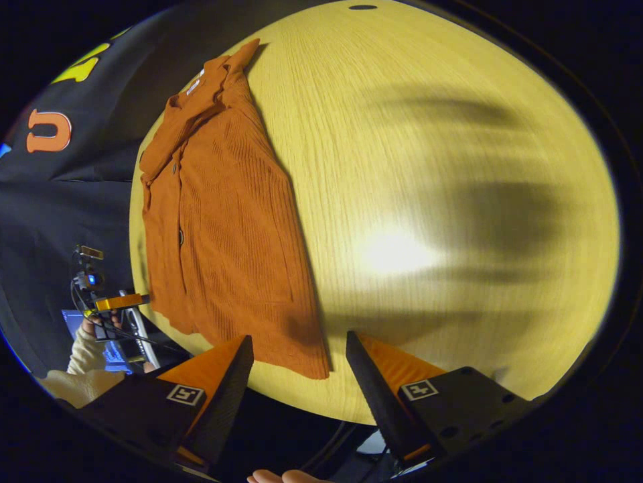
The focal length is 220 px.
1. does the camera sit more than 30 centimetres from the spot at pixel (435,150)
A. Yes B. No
B
